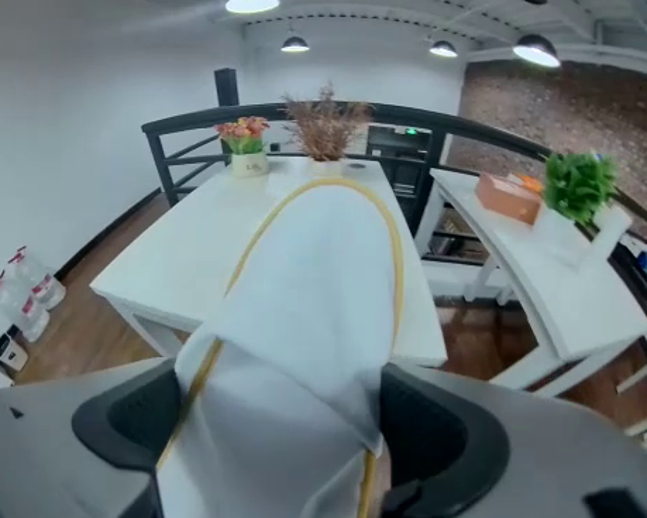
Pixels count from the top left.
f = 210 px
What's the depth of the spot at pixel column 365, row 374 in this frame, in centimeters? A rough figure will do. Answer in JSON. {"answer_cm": 9}
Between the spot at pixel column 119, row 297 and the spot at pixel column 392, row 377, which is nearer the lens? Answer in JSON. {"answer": "spot at pixel column 392, row 377"}
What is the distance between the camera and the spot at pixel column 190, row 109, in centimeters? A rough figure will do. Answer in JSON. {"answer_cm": 273}
